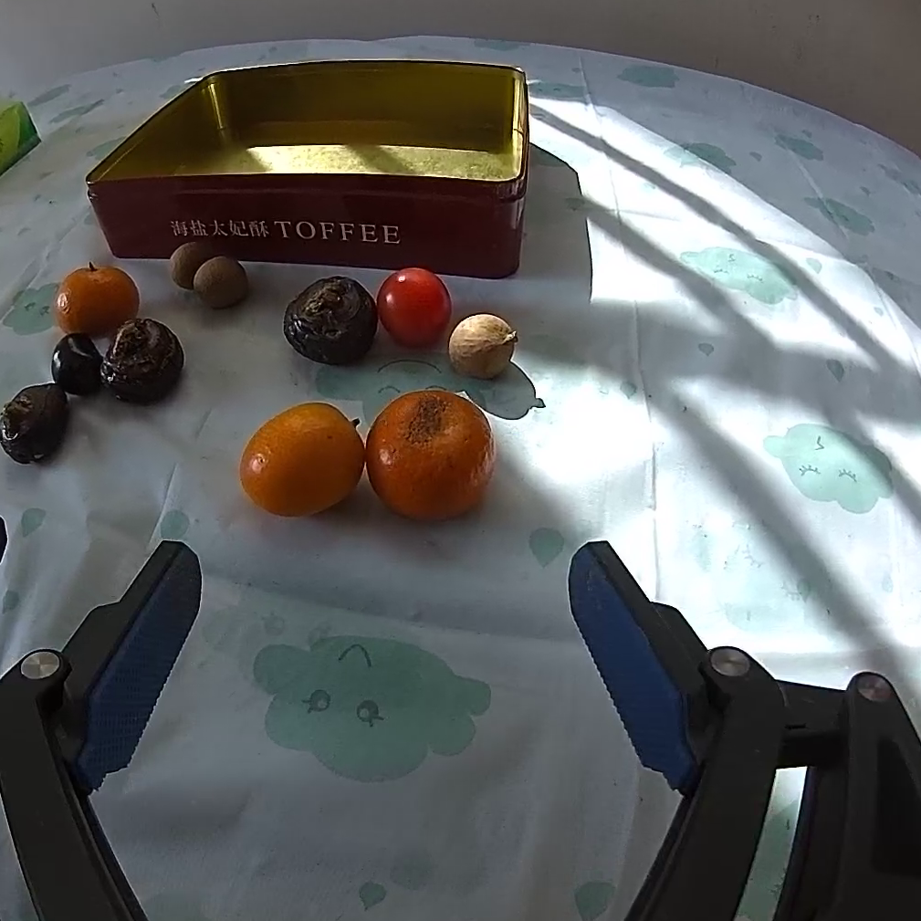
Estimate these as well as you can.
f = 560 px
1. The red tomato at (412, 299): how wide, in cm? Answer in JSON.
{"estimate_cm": 3.1}
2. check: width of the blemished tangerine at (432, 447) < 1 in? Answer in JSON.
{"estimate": false}
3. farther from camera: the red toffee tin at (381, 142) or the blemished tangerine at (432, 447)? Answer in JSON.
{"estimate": "red toffee tin"}
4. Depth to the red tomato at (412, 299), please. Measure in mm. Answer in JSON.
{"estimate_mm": 217}
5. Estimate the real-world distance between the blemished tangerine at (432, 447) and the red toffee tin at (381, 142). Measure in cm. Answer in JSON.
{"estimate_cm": 26.8}
